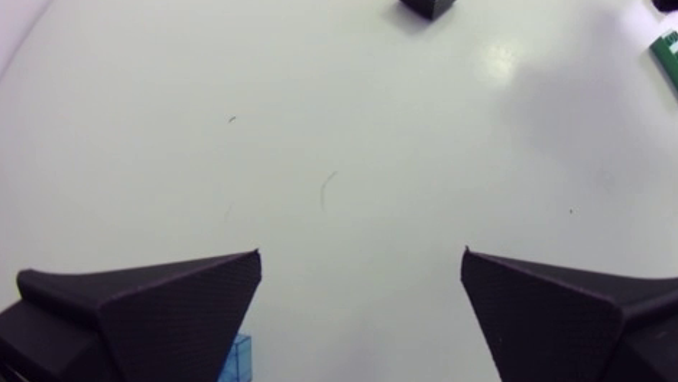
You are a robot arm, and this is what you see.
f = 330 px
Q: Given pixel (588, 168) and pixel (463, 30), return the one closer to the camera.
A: pixel (588, 168)
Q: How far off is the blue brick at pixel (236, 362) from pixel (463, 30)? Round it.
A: 10 inches
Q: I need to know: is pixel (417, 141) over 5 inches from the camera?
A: yes
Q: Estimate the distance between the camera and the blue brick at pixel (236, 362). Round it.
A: 6 inches
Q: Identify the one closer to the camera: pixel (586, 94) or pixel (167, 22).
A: pixel (586, 94)
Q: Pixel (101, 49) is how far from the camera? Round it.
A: 10 inches
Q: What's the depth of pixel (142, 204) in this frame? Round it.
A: 8 inches
